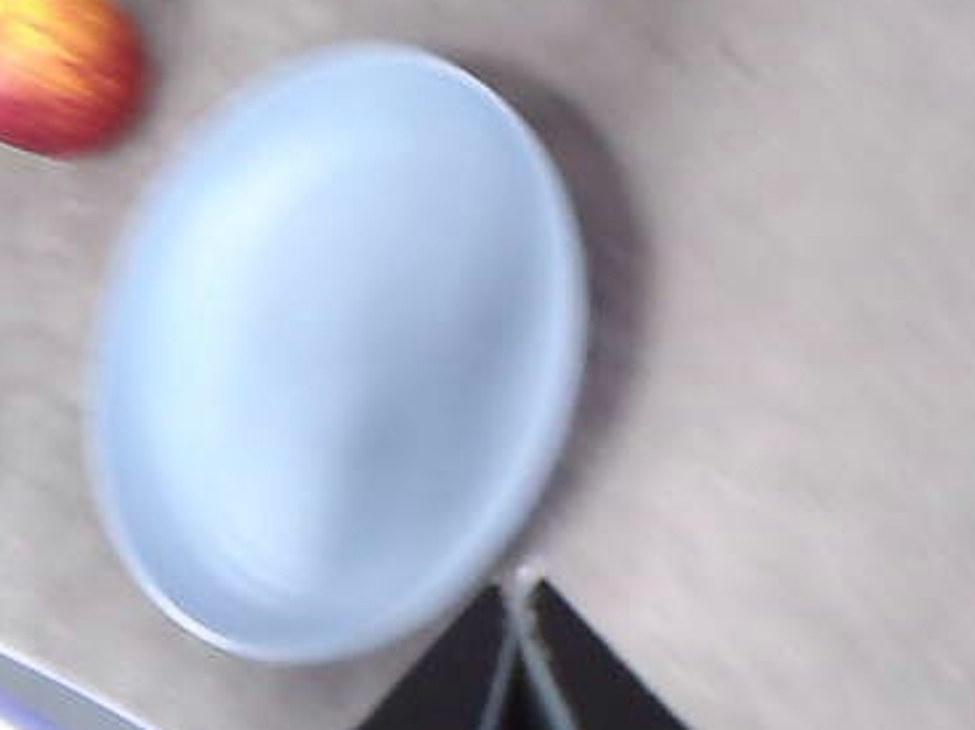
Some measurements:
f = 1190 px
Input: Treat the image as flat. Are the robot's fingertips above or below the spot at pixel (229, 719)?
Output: above
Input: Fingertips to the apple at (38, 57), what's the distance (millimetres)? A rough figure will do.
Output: ~391 millimetres
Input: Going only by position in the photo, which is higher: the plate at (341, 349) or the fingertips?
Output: the plate at (341, 349)
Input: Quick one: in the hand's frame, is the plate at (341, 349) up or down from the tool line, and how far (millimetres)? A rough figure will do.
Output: 66 millimetres down
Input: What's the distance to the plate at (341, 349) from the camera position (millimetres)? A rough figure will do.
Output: ~412 millimetres
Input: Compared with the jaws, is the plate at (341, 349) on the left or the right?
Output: left
